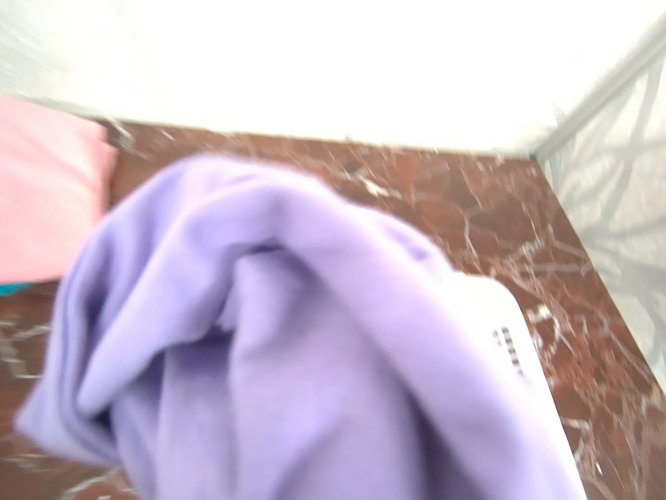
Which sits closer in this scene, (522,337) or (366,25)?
(522,337)

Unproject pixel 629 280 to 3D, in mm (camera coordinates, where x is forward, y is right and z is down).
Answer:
(508, 570, 55)

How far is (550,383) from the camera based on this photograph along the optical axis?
1.290 feet

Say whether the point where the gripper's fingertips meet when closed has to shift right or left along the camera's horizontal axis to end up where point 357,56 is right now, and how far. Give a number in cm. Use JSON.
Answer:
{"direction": "right", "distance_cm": 3.6}

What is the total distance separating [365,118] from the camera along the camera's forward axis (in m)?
0.537

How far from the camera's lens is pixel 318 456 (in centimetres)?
6.3

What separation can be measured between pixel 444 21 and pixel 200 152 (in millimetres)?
412

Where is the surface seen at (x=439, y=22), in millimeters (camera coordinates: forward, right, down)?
(412, 161, -320)

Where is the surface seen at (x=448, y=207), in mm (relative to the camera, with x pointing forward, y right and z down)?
(502, 213, -72)

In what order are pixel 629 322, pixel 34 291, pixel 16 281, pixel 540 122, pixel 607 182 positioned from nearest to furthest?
pixel 16 281 → pixel 34 291 → pixel 629 322 → pixel 607 182 → pixel 540 122

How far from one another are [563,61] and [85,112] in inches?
31.68

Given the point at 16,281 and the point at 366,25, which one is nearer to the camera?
the point at 16,281

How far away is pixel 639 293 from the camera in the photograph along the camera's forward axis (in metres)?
0.494

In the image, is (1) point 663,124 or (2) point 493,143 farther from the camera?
(2) point 493,143

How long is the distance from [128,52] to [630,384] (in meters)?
0.879

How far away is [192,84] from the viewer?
445 mm

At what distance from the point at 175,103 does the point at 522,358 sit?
0.593 meters

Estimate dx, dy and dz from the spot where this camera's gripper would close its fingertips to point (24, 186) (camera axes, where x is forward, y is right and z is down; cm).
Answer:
(21.6, -32.7, -11.3)

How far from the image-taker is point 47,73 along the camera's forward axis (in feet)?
1.346

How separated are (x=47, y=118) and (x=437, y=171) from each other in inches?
22.54

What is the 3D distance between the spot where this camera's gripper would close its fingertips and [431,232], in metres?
0.418

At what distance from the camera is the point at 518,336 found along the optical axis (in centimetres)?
30.2

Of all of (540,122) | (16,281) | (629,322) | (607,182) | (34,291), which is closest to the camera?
(16,281)

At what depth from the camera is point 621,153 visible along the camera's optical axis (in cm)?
51.5

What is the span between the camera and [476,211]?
1.684ft

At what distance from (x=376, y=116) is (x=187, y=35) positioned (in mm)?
318

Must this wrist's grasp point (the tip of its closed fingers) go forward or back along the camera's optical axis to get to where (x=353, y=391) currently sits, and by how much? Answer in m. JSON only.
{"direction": "back", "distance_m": 0.027}
